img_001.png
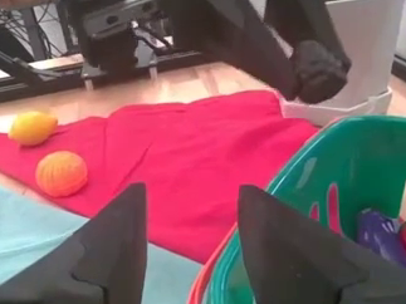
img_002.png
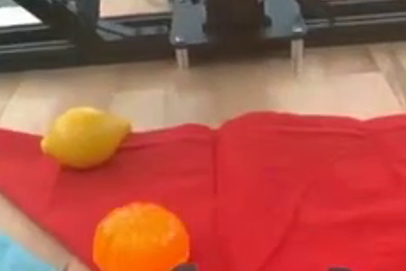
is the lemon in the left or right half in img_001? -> left
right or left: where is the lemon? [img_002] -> left
